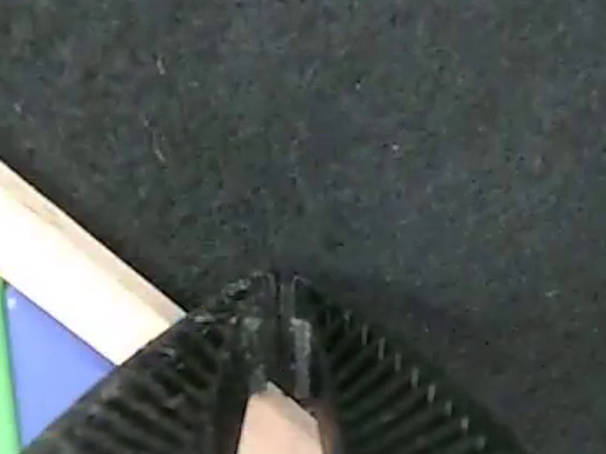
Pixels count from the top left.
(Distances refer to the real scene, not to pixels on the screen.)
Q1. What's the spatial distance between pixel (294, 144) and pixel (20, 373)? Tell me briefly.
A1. The distance of pixel (294, 144) from pixel (20, 373) is about 6.2 centimeters.

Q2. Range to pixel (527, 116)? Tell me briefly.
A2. Pixel (527, 116) appears at a camera distance of 13.2 centimeters.

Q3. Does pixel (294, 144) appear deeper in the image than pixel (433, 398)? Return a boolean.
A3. true

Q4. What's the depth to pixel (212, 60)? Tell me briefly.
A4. The depth at pixel (212, 60) is 12.5 centimeters.

